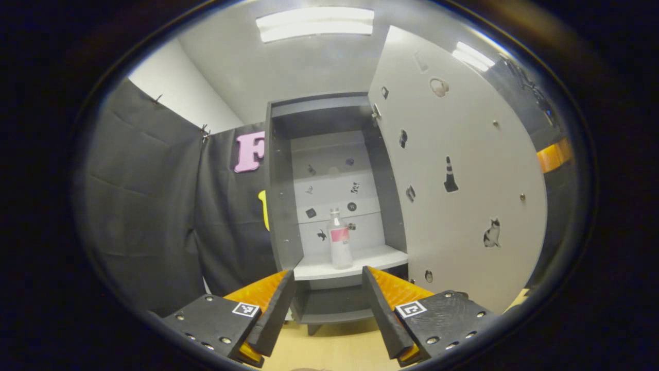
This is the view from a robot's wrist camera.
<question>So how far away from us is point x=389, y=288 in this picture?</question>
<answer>0.096 m</answer>
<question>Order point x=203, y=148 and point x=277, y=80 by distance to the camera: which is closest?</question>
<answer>point x=203, y=148</answer>
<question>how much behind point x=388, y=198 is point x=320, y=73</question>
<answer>1.194 m</answer>
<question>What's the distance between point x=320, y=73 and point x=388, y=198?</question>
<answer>2.204 m</answer>
